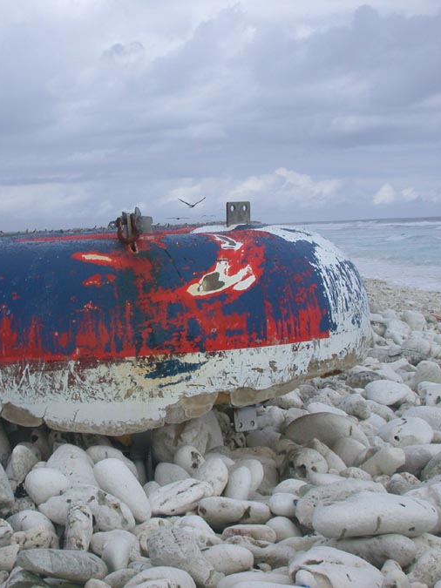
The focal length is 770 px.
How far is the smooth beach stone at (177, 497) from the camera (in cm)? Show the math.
Endpoints: (150, 508), (212, 488)
Actual span ≈ 33.0 cm
Span in the image = sqrt((212 - 150)^2 + (508 - 488)^2) = 65 px
Distance from the camera = focal length * actual span / span in the image = 770 * 33.0 / 65 = 390.9 cm
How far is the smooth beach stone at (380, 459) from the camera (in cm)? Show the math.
Endpoints: (370, 475), (402, 449)
Actual span ≈ 24.1 cm
Span in the image = sqrt((402 - 370)^2 + (475 - 449)^2) = 41 px
Distance from the camera = focal length * actual span / span in the image = 770 * 24.1 / 41 = 452.6 cm
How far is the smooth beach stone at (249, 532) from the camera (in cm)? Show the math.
Endpoints: (222, 531), (276, 536)
Actual span ≈ 25.3 cm
Span in the image = sqrt((276 - 222)^2 + (536 - 531)^2) = 54 px
Distance from the camera = focal length * actual span / span in the image = 770 * 25.3 / 54 = 360.8 cm
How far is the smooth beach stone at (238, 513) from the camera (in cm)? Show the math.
Endpoints: (197, 513), (270, 513)
Actual span ≈ 35.9 cm
Span in the image = 270 - 197 = 73 px
Distance from the camera = focal length * actual span / span in the image = 770 * 35.9 / 73 = 378.7 cm
